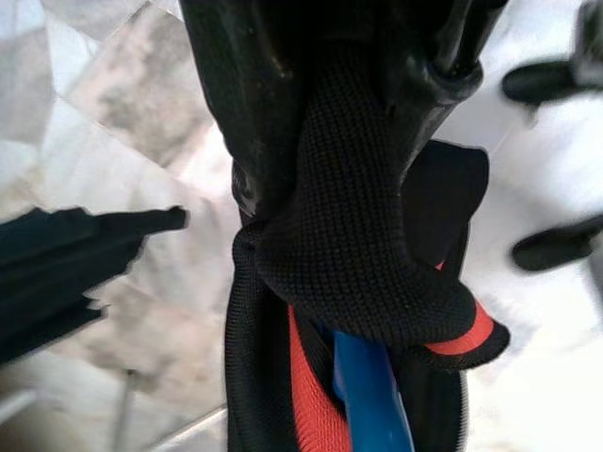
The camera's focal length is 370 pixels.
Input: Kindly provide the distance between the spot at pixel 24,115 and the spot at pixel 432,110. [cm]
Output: 118.7 cm
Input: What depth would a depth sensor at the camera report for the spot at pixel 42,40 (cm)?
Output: 89.9 cm
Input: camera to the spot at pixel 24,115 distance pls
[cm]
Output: 95.9 cm
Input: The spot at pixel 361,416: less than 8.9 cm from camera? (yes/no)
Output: yes
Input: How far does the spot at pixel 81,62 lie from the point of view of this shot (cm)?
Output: 87.8 cm
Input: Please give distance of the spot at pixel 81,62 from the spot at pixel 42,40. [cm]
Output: 12.2 cm
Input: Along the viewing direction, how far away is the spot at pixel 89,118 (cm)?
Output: 90.1 cm
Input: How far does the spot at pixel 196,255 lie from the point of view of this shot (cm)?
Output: 88.0 cm
